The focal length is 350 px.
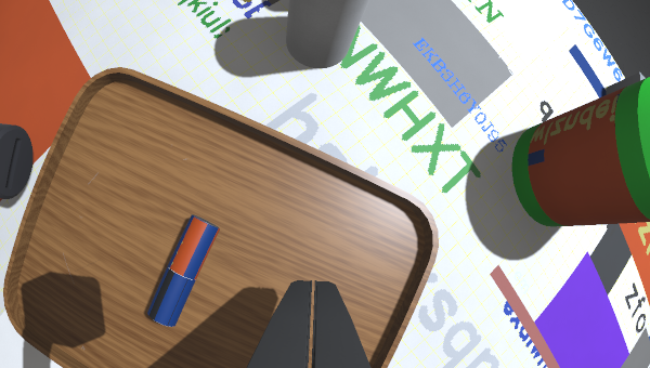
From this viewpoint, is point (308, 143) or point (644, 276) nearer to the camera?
point (308, 143)

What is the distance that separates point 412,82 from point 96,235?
0.180m

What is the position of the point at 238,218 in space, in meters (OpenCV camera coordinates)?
(-0.039, 0.015, 0.157)

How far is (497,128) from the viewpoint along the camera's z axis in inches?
7.34

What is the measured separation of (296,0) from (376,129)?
0.075 m

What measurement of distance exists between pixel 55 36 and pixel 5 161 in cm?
8.7

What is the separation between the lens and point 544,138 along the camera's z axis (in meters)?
0.159

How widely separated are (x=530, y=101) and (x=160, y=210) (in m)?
0.220

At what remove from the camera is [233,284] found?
153 millimetres

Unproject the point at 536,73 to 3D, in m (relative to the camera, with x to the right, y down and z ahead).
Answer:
(0.140, -0.075, 0.198)

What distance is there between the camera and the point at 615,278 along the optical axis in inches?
7.43

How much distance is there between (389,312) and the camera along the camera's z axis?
16.1 cm

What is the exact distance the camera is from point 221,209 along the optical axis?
0.513 feet

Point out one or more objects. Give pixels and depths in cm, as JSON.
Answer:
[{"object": "bottle", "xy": [631, 156], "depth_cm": 10.2}, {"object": "battery", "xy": [182, 271], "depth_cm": 13.7}, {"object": "tray", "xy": [265, 241], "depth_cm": 15.7}]

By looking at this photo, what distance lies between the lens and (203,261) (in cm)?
14.3

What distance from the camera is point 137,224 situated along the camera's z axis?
0.491 ft

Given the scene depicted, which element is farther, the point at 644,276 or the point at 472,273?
the point at 644,276
